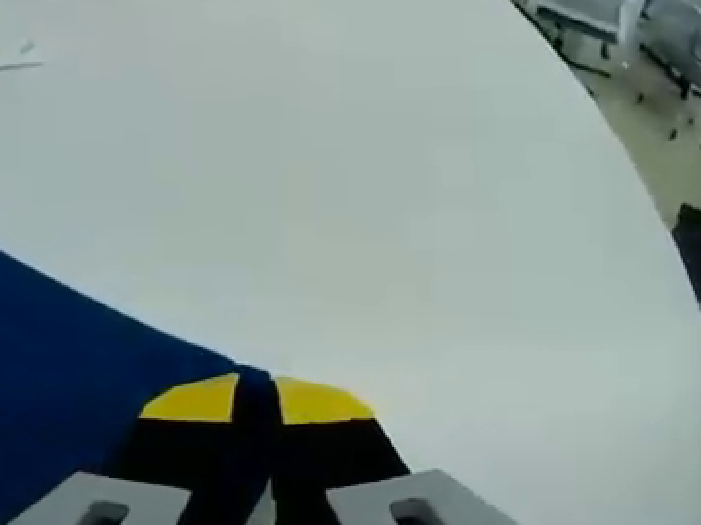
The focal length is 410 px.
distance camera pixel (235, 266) Approximately 6.0 inches.
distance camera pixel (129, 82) Approximately 8.8 inches.
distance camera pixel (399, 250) Approximately 6.6 inches.
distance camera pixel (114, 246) Approximately 5.9 inches.
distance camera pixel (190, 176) Approximately 7.0 inches.
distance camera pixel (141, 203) Approximately 6.5 inches.
